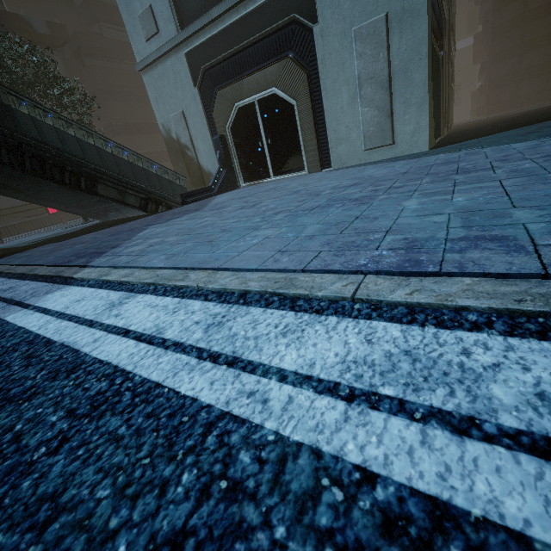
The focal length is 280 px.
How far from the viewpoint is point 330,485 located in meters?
0.70

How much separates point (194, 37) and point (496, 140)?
11532 millimetres

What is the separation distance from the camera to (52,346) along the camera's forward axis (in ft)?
5.89

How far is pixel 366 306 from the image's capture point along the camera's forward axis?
1.45 meters

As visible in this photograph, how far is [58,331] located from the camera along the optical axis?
1.99 metres

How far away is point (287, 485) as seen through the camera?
72cm

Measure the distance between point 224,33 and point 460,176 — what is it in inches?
444

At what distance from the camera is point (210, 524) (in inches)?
26.6

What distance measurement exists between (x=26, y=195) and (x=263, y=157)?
28.6 feet

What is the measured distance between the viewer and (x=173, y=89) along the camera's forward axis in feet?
41.4

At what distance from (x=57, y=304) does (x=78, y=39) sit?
34158mm

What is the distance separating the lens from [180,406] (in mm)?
1057

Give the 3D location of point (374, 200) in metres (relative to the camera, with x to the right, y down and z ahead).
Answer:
(1.27, -0.97, 3.54)

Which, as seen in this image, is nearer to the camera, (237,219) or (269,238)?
(269,238)

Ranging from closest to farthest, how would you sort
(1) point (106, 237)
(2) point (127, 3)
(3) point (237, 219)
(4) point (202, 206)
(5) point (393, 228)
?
(5) point (393, 228) < (3) point (237, 219) < (1) point (106, 237) < (4) point (202, 206) < (2) point (127, 3)

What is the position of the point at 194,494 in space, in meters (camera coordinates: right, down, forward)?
(-0.22, 0.60, 0.75)

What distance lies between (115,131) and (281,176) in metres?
26.0

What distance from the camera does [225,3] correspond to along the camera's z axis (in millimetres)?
9805

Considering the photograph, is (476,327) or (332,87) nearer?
(476,327)

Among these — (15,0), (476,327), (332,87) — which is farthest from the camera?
(15,0)

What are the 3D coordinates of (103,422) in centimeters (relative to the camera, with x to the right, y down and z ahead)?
(-67, 57, 107)

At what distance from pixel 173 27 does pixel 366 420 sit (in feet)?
51.2

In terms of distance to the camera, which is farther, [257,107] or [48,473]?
[257,107]
